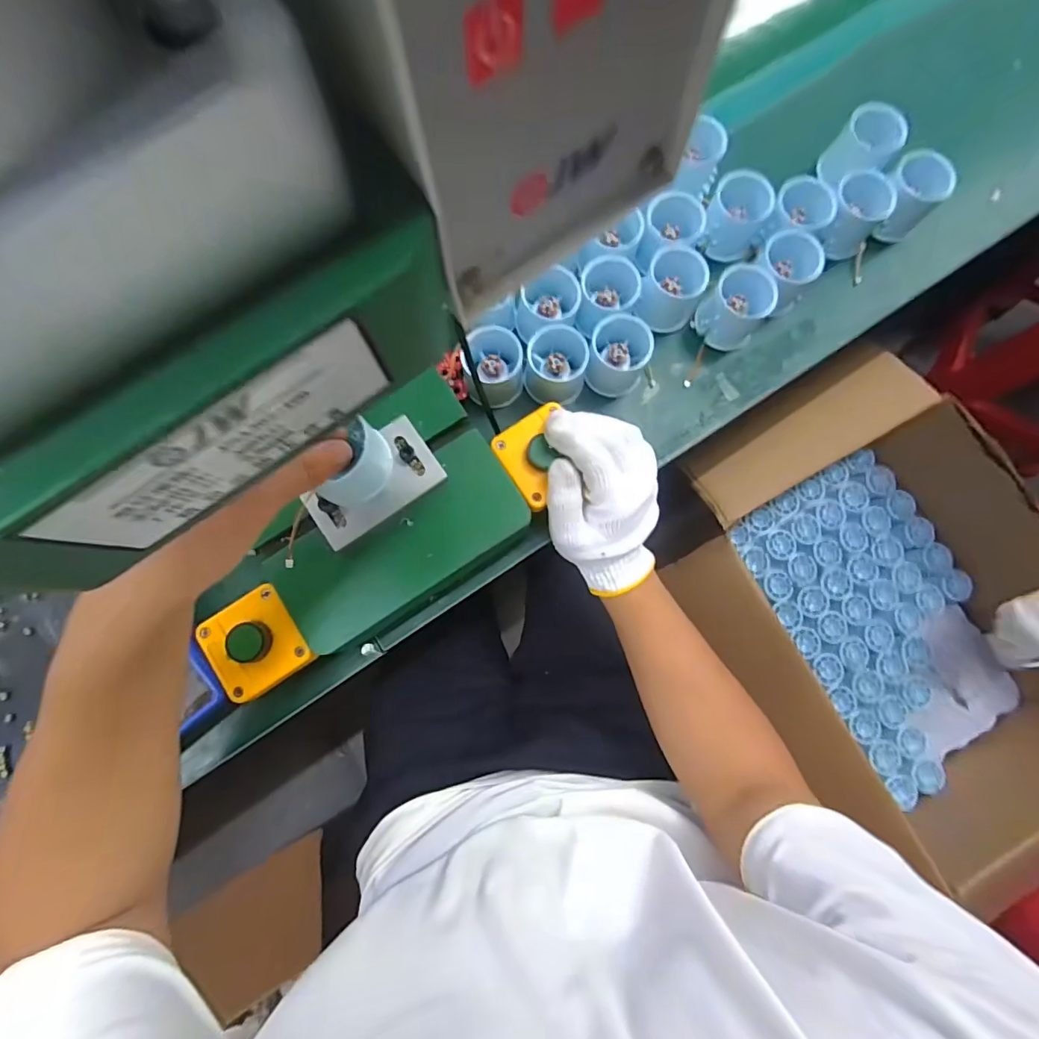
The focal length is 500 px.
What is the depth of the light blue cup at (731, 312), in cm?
45.6
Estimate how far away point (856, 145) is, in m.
0.46
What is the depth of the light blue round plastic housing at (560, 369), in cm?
44.5
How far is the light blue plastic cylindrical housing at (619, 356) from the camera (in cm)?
44.5
